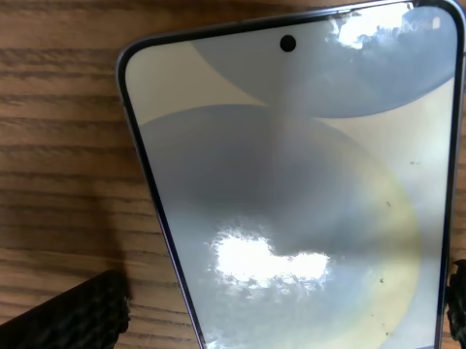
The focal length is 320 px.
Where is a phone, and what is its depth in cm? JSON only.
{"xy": [292, 110], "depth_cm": 7.1}
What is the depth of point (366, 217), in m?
0.08
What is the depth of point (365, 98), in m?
0.07
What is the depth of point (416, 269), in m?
0.09
